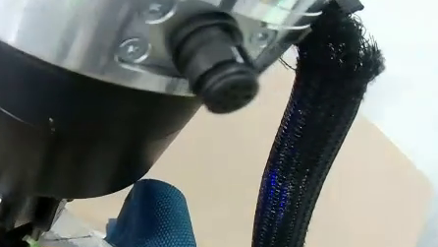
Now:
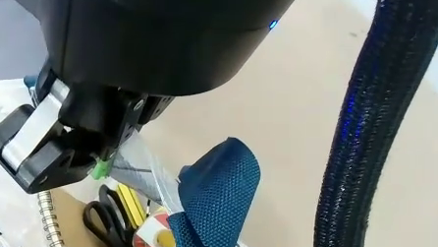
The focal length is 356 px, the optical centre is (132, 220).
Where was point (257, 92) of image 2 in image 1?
hidden
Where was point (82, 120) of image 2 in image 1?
[15, 223]
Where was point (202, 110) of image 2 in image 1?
hidden
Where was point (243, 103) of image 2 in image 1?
hidden
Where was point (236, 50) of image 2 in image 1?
[154, 147]
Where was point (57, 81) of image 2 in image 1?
out of view
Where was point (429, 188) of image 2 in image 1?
[343, 182]
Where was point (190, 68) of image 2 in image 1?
[114, 170]
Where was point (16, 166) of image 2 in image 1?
out of view
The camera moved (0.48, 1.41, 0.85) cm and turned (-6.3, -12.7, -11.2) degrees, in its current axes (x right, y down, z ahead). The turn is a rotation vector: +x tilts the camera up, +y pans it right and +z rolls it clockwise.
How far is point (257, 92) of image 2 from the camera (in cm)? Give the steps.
Same point in image 1: hidden, so can't triangulate
Depth by eye ≈ 47.6 cm
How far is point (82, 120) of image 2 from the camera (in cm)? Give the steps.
Same point in image 1: (15, 223)
Lens distortion: too large to triangulate
Depth by eye ≈ 11.2 cm
